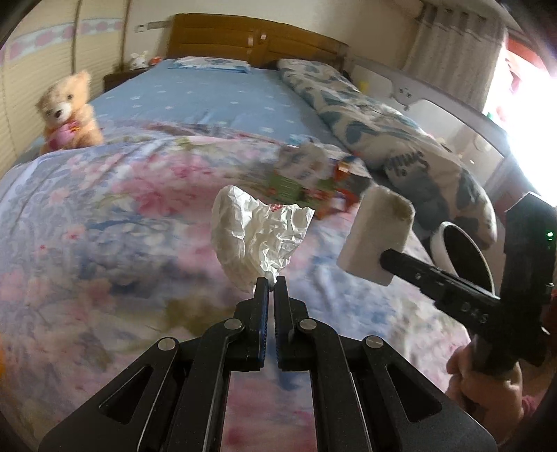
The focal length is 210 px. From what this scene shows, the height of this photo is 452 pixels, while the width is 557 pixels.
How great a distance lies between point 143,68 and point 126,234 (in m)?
2.074

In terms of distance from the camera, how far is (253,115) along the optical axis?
694mm

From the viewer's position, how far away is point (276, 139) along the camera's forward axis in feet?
1.938

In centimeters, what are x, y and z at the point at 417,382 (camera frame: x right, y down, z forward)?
(4.5, 4.7, 4.0)

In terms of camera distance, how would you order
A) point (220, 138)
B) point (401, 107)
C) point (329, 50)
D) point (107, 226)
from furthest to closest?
point (329, 50) → point (401, 107) → point (220, 138) → point (107, 226)

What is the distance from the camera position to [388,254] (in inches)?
6.00

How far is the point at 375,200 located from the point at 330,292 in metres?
0.100

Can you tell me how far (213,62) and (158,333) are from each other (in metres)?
1.964

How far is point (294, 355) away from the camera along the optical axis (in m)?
0.064

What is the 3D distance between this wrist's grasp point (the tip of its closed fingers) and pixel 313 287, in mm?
87

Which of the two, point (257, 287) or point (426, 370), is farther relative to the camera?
point (426, 370)

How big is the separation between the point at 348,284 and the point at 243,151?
26.5 cm

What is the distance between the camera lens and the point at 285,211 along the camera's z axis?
5.42 inches

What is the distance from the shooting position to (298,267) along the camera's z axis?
214 mm

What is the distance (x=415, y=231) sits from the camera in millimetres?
458

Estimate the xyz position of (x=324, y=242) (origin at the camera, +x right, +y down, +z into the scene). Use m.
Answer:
(0.066, 0.016, 0.245)

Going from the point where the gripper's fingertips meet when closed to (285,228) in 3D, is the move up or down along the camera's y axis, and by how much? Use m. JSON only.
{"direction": "up", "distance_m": 0.035}

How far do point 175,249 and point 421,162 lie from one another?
588 mm

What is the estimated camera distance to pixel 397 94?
3.566ft

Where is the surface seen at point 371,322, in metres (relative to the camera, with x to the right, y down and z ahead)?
(0.105, 0.095, 0.185)

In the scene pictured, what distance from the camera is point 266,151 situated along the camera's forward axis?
1.183 feet

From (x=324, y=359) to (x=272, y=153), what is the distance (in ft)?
1.144

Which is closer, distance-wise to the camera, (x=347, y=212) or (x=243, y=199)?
(x=243, y=199)

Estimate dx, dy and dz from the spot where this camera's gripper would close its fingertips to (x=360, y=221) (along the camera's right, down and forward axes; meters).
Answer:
(0.075, -0.041, 0.033)

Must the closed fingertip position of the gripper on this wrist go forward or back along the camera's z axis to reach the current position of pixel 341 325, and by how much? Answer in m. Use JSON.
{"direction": "forward", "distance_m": 0.048}

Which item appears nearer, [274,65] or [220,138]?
[220,138]

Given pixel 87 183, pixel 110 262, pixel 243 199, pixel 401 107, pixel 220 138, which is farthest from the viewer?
pixel 401 107
